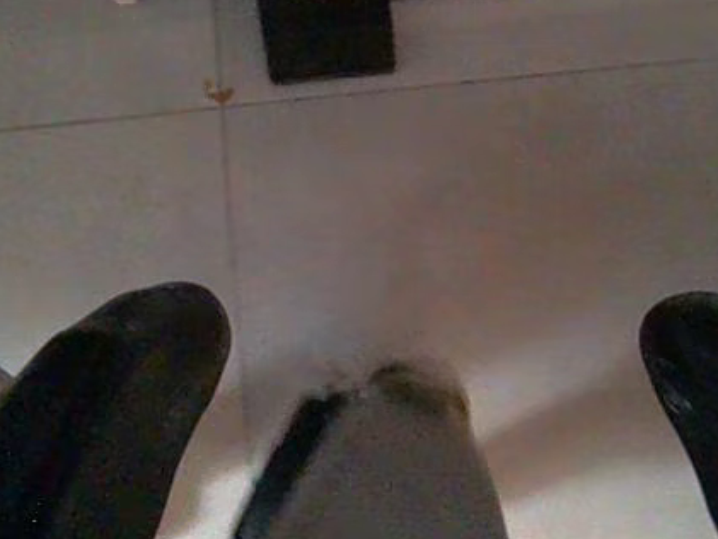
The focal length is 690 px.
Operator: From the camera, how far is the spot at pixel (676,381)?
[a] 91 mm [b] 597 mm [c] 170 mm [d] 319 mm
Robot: [a] 91 mm
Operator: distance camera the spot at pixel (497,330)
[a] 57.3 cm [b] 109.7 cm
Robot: [a] 57.3 cm
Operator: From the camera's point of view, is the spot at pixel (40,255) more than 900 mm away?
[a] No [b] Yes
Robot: [a] No
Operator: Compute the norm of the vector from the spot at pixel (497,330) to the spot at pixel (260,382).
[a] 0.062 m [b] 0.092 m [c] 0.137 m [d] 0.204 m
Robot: [d] 0.204 m
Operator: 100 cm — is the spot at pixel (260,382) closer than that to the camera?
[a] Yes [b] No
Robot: [a] Yes
